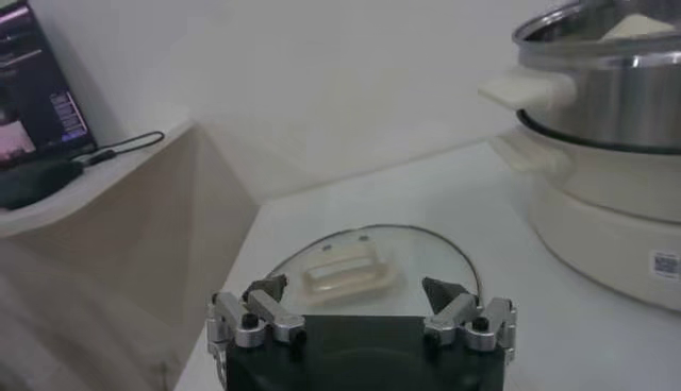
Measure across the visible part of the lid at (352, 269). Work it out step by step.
Actual size ≈ 26.5 cm
Edge pixels: (273, 269), (474, 269)
Apparent size = 474 − 273 = 201 px
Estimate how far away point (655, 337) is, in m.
0.268
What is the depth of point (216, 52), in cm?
59.4
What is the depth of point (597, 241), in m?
0.295
